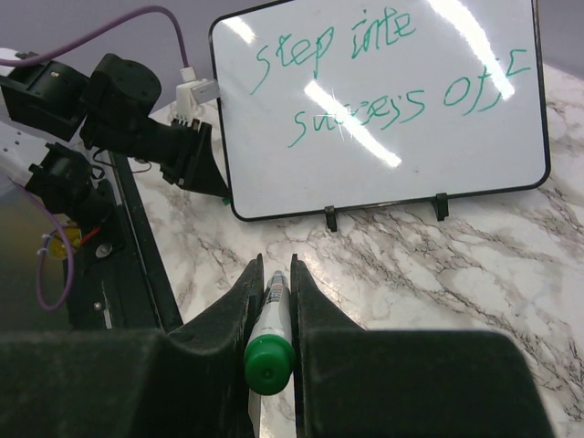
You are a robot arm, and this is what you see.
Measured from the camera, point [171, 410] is 4.6 cm away.
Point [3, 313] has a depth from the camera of 57.5 cm.
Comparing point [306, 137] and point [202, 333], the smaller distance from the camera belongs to point [202, 333].
